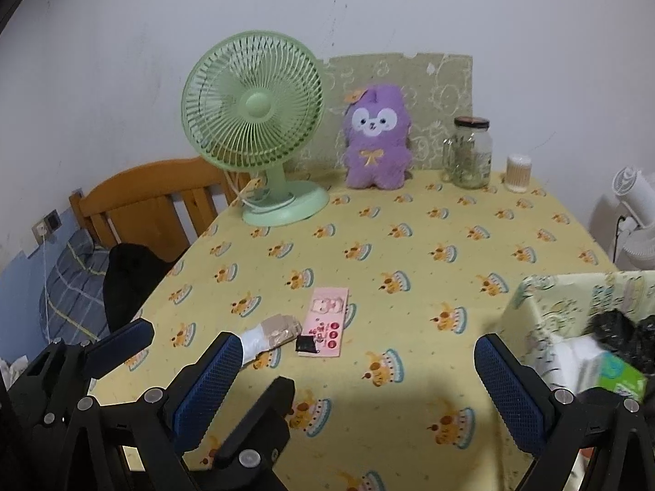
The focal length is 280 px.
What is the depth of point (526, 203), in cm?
47.0
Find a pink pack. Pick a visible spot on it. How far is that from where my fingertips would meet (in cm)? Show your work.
Where the fingertips would meet: pixel (360, 333), depth ≈ 12.9 cm
Pink pack: pixel (323, 323), depth ≈ 27.7 cm
Ahead = object depth − fingertip depth = 27.7 − 12.9 = 14.8 cm
Right of the fingertips ≈ -3.6 cm
Down from the fingertips ≈ 3.2 cm
Total distance = √(ahead² + right² + down²) = √(14.8² + (-3.6)² + 3.2²) = 15.6 cm
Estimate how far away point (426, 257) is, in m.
0.364
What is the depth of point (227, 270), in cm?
38.0
